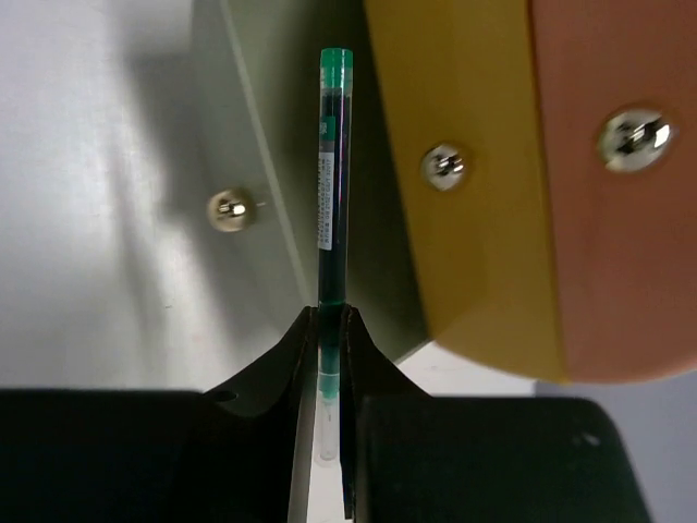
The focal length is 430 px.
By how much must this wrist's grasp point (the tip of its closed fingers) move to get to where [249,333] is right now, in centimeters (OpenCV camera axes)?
(-6.0, 2.8, 13.8)

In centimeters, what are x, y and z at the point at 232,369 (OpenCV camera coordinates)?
(-7.7, 6.8, 28.3)

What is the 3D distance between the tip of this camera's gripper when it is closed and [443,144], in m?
0.094

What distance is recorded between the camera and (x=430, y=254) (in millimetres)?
228

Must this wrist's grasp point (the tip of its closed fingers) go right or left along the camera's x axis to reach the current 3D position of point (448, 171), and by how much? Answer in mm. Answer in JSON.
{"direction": "right", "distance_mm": 50}

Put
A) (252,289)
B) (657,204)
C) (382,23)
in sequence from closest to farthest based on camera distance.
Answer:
1. (657,204)
2. (382,23)
3. (252,289)

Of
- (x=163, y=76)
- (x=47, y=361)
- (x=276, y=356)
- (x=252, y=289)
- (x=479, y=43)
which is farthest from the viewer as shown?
(x=252, y=289)

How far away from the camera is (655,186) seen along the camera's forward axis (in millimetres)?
138

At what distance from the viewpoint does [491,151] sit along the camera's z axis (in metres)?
0.180

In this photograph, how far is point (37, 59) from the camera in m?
0.206

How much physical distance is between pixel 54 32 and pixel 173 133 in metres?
0.069

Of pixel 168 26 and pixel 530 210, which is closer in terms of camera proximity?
pixel 530 210

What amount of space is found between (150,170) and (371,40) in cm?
14.0

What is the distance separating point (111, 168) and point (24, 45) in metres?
0.065

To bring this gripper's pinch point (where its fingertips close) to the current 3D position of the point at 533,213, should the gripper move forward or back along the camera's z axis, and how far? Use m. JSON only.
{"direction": "forward", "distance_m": 0.027}

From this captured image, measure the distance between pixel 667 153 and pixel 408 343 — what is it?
6.28 inches

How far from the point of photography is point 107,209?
23.0 cm

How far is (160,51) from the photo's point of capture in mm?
238

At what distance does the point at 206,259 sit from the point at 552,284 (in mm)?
195

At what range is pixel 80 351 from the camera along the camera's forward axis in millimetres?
229

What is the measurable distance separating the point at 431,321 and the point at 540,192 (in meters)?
0.105

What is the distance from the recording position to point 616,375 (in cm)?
17.7

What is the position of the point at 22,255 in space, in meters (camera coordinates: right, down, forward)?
(-0.162, -0.006, 0.210)

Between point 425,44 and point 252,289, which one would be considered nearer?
point 425,44

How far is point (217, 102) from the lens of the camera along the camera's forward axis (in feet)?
0.675

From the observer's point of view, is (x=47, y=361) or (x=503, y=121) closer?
(x=503, y=121)

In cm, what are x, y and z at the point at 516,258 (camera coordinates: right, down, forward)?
(7.5, -0.4, 19.0)
